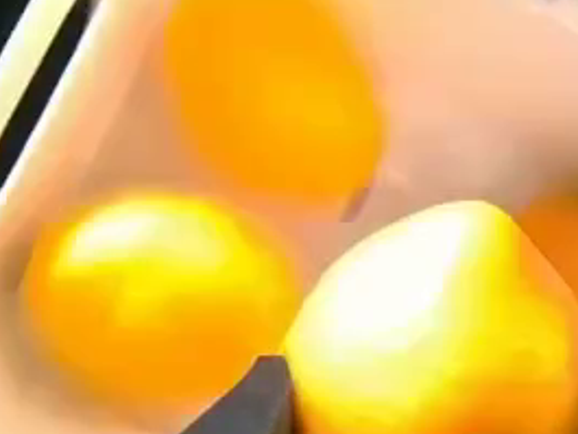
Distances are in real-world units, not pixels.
From point x=267, y=332, how far is point x=201, y=227?
=> About 0.027 metres.
Estimate how far from the lens point x=267, y=332 is.
=> About 0.161 metres.
I want the one farther from the camera, point x=456, y=110 or point x=169, y=334.
=> Point x=456, y=110.
